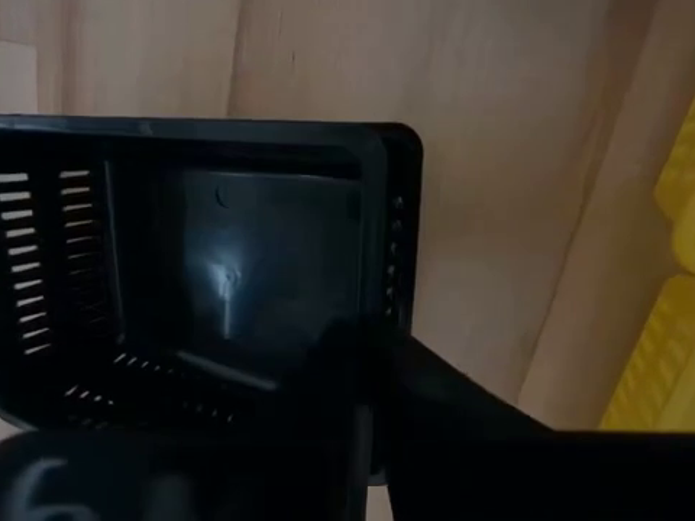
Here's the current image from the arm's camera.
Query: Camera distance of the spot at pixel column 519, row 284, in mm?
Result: Roughly 183 millimeters.
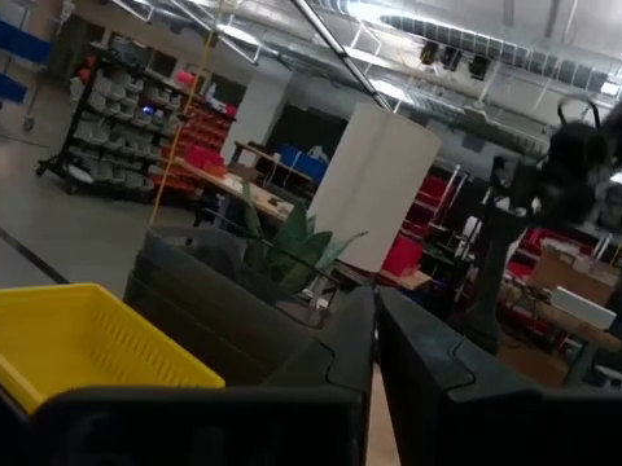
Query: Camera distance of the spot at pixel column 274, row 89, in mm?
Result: Roughly 5212 millimeters.
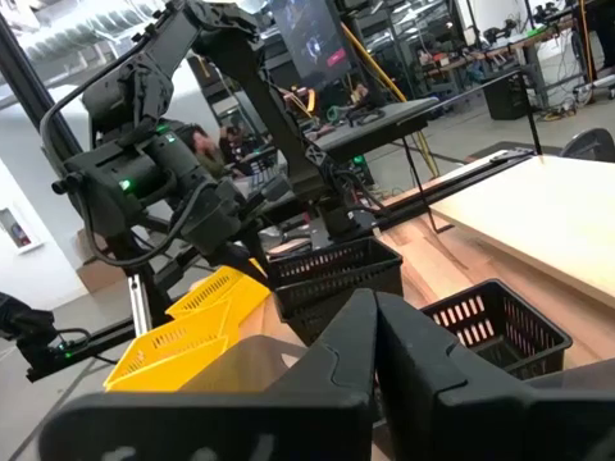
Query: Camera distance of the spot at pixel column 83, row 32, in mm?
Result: Roughly 3876 millimeters.
